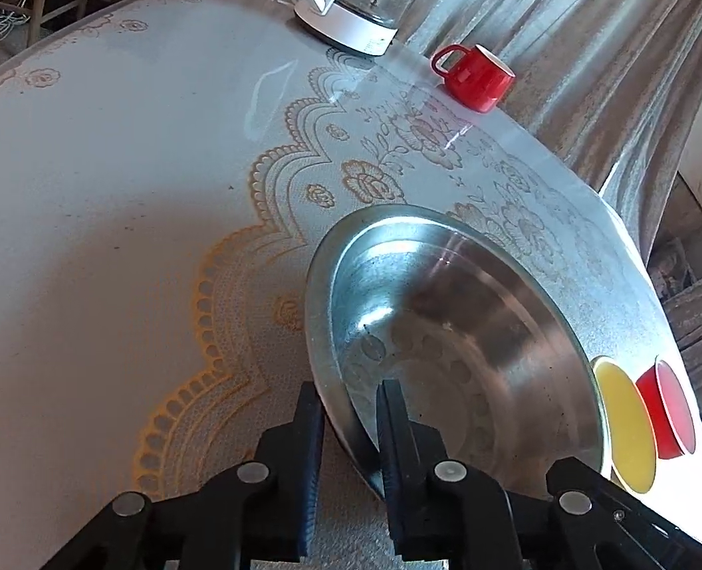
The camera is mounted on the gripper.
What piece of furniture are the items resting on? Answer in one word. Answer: Table
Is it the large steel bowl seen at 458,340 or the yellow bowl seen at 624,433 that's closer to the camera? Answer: the large steel bowl
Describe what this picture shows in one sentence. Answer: A black gripper is at the rim of a large shiny metal bowl on a table with a floral-patterned covering, with a red mug, a yellow bowl, a red bowl and the base of a white appliance nearby.
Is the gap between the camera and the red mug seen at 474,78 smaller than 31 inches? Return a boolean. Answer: true
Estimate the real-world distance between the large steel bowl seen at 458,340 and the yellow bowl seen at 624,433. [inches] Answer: 7.8 inches
